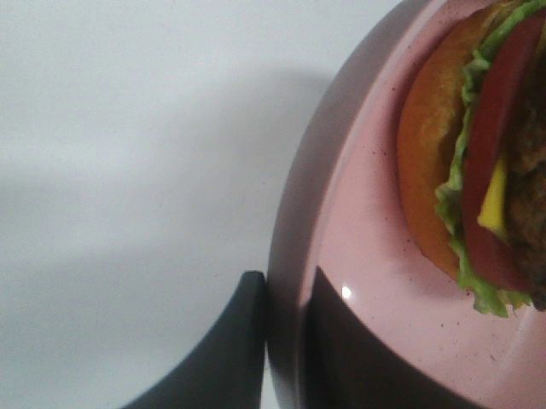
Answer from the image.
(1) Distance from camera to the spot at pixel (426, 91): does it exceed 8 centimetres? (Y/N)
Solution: Y
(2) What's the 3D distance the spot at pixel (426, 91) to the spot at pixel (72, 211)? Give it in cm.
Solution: approximately 16.8 centimetres
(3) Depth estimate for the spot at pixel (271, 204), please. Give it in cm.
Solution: approximately 28.3 centimetres
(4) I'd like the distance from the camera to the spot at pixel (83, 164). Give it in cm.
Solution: approximately 20.4 centimetres
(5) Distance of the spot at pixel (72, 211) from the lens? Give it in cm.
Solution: approximately 20.7 centimetres
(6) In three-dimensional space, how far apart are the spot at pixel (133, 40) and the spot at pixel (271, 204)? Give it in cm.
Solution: approximately 13.1 centimetres
